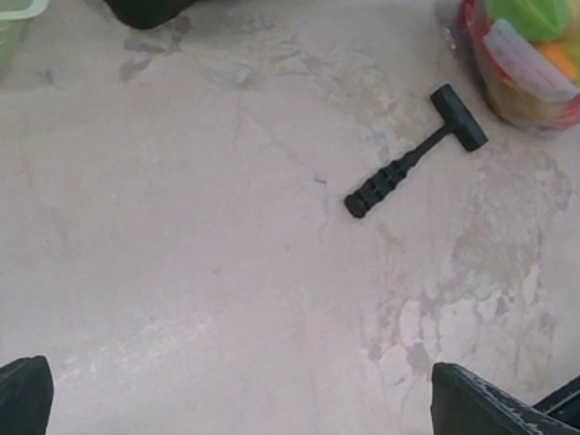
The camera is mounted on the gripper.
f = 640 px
Need to know if the spot at pixel column 352, row 79 is further from the camera than the spot at pixel column 212, row 218.
yes
What's the depth of the spot at pixel column 383, row 0 in this frame?
It's roughly 68.8 cm from the lens.
distance from camera to the spot at pixel column 76, row 401?
Its depth is about 37.9 cm.
For the log: distance between the spot at pixel column 531, row 3 and the spot at pixel column 59, row 284?
~49.2 cm
Of the spot at pixel column 59, row 284 and the spot at pixel column 512, row 160, which has the smaller depth?
The closer one is the spot at pixel column 59, row 284.
I want to know how far the spot at pixel column 531, row 3 is from the camera.
It's roughly 61.5 cm from the lens.
Report the point-to-point distance between the spot at pixel column 512, row 160 and the spot at pixel column 76, row 401.
53.0 cm or so.
